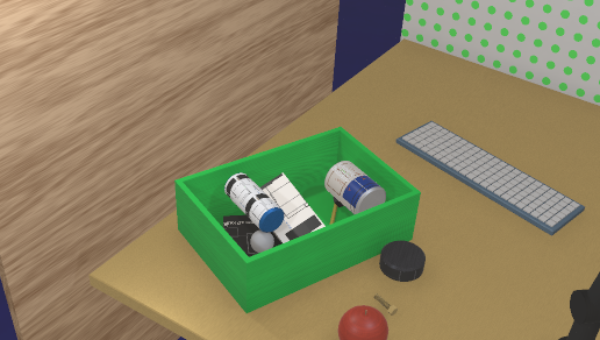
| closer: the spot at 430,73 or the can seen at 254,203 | the can seen at 254,203 |
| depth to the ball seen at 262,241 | 1.35 m |
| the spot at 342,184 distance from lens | 1.44 m |
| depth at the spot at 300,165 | 1.56 m |
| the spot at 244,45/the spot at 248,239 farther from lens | the spot at 244,45 |
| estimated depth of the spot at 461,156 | 1.70 m |
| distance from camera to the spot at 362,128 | 1.80 m |
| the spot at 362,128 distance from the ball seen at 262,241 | 0.55 m |
